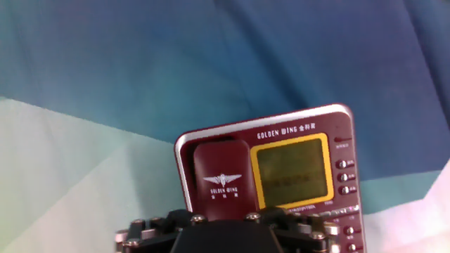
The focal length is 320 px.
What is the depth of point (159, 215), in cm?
34.2
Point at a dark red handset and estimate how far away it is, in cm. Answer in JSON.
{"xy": [227, 197], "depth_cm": 27.1}
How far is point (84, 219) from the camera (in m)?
0.34
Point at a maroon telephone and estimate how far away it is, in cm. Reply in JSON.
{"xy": [274, 161], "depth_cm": 28.3}
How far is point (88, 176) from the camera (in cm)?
33.9
